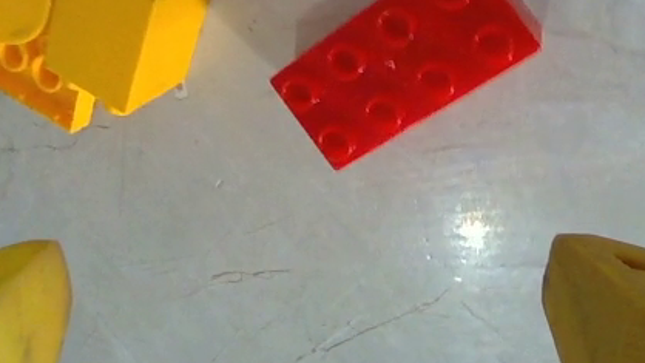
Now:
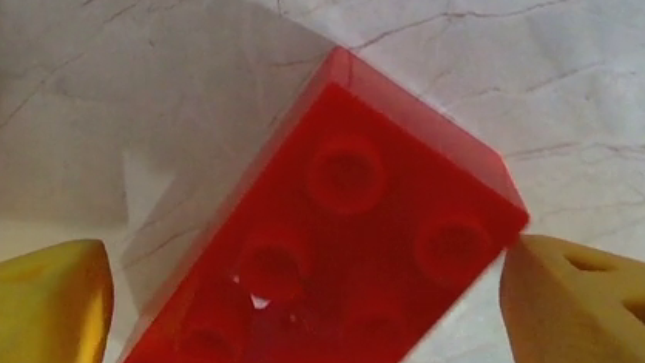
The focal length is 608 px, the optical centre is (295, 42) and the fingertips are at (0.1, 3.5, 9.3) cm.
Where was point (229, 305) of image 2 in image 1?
[364, 40]
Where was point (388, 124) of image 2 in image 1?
out of view
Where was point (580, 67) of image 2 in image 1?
out of view
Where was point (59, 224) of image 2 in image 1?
out of view
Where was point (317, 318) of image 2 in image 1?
[407, 63]
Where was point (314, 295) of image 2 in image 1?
[411, 49]
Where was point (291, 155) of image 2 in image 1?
out of view
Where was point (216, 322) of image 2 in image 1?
[354, 48]
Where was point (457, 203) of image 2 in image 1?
[503, 25]
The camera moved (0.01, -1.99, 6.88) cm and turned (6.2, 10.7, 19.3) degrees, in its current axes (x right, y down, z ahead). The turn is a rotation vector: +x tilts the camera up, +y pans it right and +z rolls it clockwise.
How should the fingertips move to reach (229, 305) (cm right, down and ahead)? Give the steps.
Same point in image 1: (364, 40)
Lens distortion: small
With the camera's turn undone = (364, 40) rotated by (-6.2, -10.7, -19.3) degrees = (259, 101)
Shift in y = 101 - 305 = -204 px
Pixels from centre = 101 - 42 = 59 px
Depth = (focal length * move down - pixels from centre * move ahead) / shift = (608 * (-1.99) - 59 * 6.88) / (-204) = (-1209.92 - 405.92) / (-204) = -1615.84 / (-204) = 7.9 cm
Right of the camera = (x - centre x) * depth / focal length = (229 - 295) * 7.9 / 608 = -0.9 cm
Down from the camera = (y - centre y) * depth / focal length = (305 - 42) * 7.9 / 608 = 3.4 cm
Offset = (right, down, depth) - fingertips = (-0.9, 3.4, 7.9) - (0.1, 3.5, 9.3) = (-1.0, -0.1, -1.4) cm
Is that point where the fingertips would close? yes
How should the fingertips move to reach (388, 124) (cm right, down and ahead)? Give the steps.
Same point in image 1: out of view, so can't triangulate
Depth by eye ~ 7.4 cm
Right of the camera = (x - centre x) * depth / focal length = (388 - 295) * 7.4 / 608 = 1.1 cm
Down from the camera = (y - centre y) * depth / focal length = (124 - 42) * 7.4 / 608 = 1.0 cm
Offset = (right, down, depth) - fingertips = (1.1, 1.0, 7.4) - (0.1, 3.5, 9.3) = (1.0, -2.5, -1.9) cm
Is that point where the fingertips would close? no
